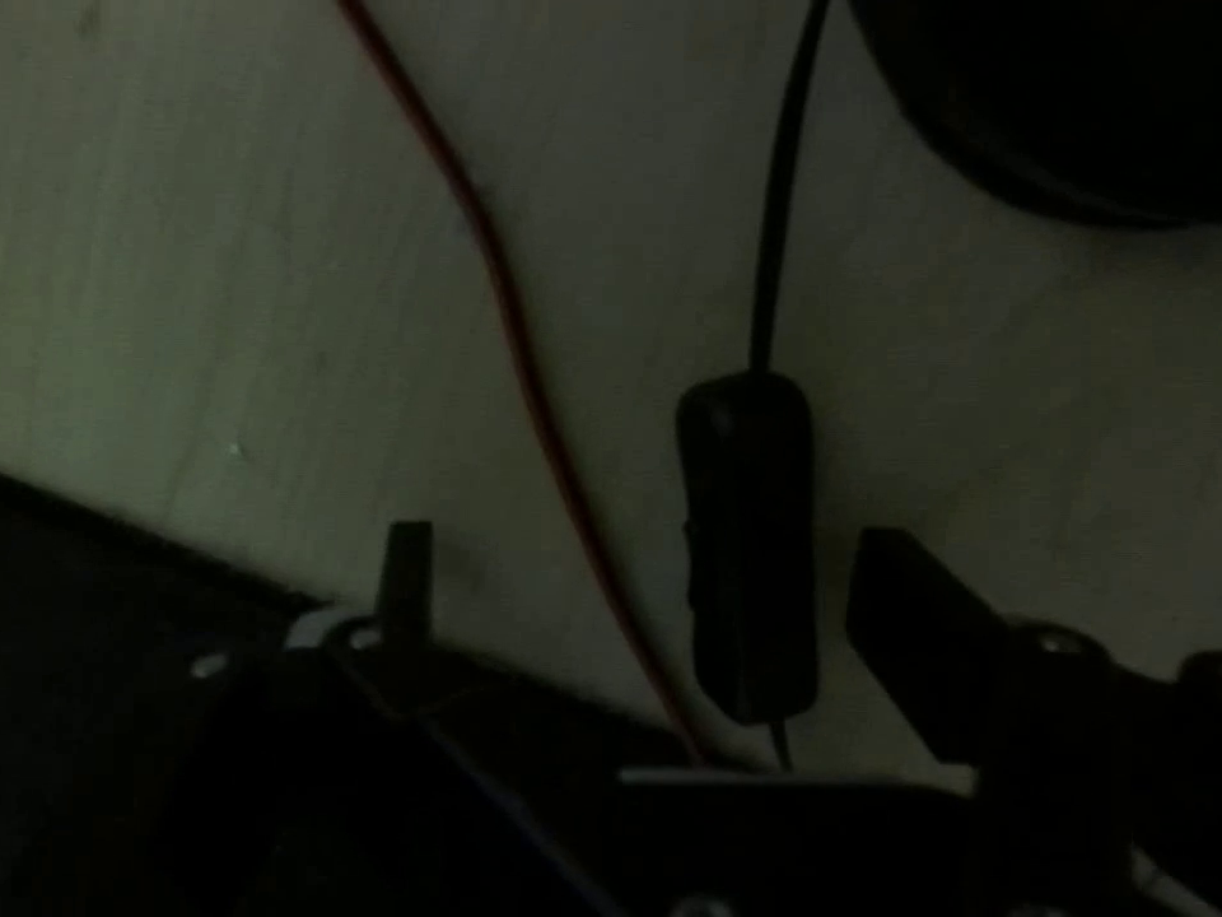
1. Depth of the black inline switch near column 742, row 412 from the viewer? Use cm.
14.4 cm
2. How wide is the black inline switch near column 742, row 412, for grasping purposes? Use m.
0.020 m
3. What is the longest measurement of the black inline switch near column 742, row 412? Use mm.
60 mm
